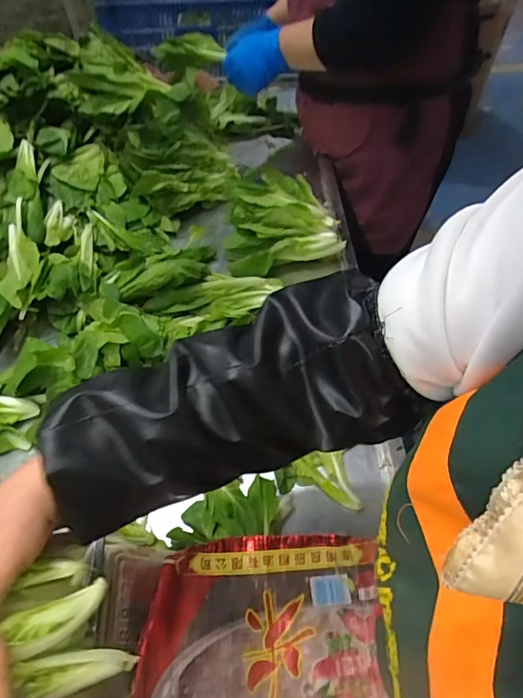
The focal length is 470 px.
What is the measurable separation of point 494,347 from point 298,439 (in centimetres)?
15.1

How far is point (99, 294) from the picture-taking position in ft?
2.216

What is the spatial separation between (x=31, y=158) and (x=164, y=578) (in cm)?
64.6

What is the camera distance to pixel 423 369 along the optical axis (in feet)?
0.910

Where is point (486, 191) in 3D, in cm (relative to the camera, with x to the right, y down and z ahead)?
(114.1, -79.5, 234.6)

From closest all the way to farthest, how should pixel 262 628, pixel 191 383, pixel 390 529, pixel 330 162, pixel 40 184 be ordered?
pixel 390 529
pixel 191 383
pixel 262 628
pixel 40 184
pixel 330 162

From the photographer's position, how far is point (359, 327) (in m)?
0.290

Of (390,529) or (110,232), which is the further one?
(110,232)

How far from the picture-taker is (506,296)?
228 mm

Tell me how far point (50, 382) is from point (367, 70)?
2.261 feet

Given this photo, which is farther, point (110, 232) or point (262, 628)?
point (110, 232)

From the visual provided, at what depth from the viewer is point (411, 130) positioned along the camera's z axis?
0.870 meters

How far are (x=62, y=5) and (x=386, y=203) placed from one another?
89.18 inches

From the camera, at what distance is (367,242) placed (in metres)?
1.005

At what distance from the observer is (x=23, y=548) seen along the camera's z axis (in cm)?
29.9

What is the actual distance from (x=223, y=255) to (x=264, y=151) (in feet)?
1.236

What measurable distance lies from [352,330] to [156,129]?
2.345 feet

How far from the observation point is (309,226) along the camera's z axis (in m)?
0.762

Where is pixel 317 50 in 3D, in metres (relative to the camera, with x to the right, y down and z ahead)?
(0.088, -0.469, 0.732)

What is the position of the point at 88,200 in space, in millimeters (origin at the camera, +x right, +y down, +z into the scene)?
(-284, -245, 770)

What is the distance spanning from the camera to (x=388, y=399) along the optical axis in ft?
0.972

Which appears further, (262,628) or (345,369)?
(262,628)

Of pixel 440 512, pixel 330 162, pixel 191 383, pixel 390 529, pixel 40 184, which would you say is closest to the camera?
pixel 440 512
